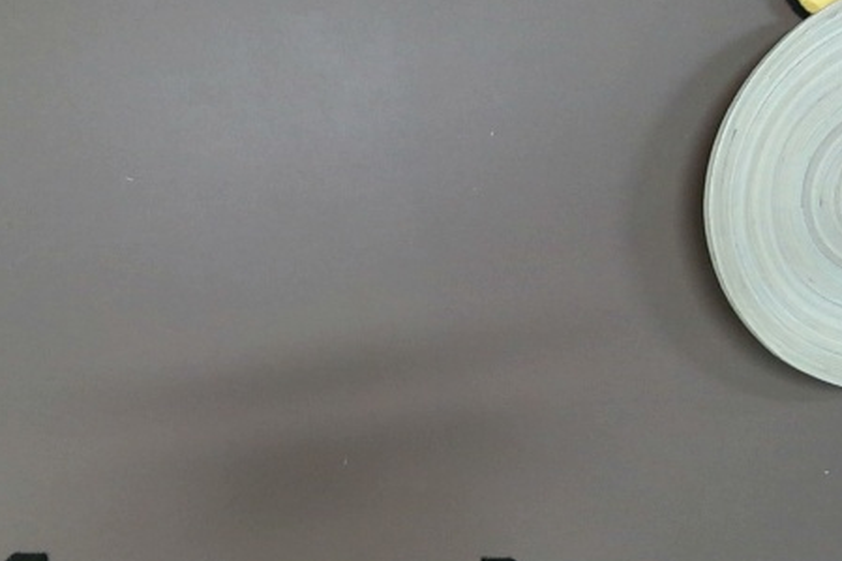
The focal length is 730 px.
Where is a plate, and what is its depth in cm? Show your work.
Pixel: (805, 196)
Edges: (806, 21), (806, 372)
Size in pixels = 372 - 21 = 351 px
True size ≈ 25.3 cm
Depth = focal length * true size / size in pixels = 730 * 25.3 / 351 = 52.6 cm
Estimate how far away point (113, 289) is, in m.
0.566
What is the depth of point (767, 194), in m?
0.527
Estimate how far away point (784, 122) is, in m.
0.519
